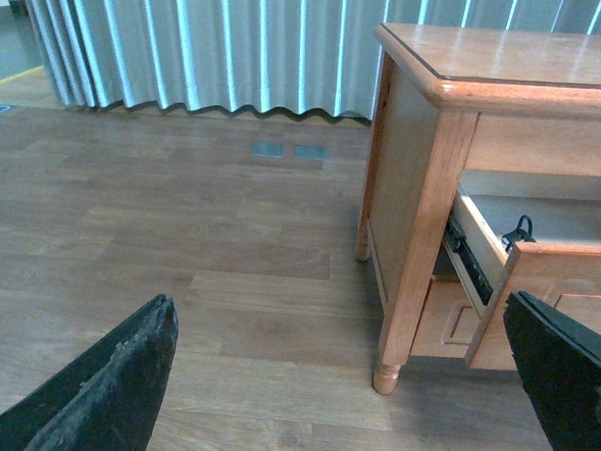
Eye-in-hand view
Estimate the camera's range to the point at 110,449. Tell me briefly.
About 7.1 centimetres.
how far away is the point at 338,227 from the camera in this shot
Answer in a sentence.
I'd say 110.5 centimetres.
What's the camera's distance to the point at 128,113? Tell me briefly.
Roughly 180.7 centimetres from the viewpoint.
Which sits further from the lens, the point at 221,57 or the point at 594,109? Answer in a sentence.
The point at 221,57 sits farther back.
